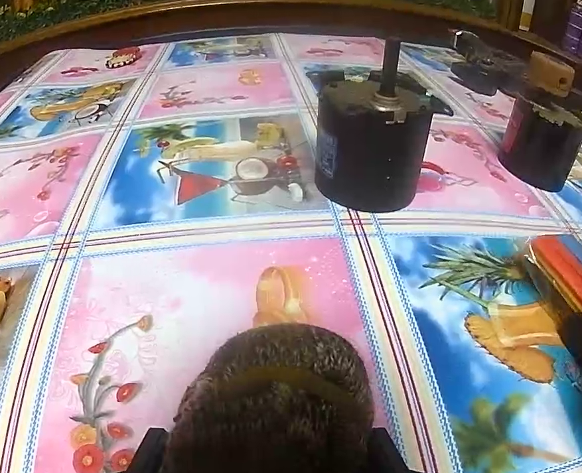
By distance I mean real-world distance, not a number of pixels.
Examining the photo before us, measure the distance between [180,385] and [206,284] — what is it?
0.164ft

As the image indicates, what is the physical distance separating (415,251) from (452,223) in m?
0.038

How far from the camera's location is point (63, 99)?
36.9cm

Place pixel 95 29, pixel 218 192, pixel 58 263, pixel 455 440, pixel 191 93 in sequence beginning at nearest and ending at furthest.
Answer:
pixel 455 440 → pixel 58 263 → pixel 218 192 → pixel 191 93 → pixel 95 29

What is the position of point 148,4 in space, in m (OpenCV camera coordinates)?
(-0.401, -0.728, 1.044)

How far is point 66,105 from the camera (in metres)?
0.356

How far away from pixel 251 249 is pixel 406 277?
2.85 inches

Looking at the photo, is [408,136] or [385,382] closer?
[385,382]

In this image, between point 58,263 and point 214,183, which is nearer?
point 58,263

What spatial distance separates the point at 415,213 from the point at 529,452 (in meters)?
0.136

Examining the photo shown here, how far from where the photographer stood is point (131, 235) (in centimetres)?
19.9

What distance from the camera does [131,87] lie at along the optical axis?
37.7 cm

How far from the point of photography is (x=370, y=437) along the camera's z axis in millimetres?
100

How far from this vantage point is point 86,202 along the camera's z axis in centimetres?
22.2

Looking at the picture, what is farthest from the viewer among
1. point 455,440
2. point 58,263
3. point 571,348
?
point 58,263

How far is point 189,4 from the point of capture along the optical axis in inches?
40.59

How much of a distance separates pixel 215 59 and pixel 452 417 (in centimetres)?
44.1

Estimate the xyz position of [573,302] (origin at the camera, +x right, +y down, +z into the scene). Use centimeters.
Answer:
(13.3, 2.3, 15.8)

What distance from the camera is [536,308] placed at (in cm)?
17.1

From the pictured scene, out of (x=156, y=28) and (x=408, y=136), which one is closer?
(x=408, y=136)

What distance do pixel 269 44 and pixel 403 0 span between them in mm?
923

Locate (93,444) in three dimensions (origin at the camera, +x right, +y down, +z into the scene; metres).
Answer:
(-0.068, 0.069, 0.115)

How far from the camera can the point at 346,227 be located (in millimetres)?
205
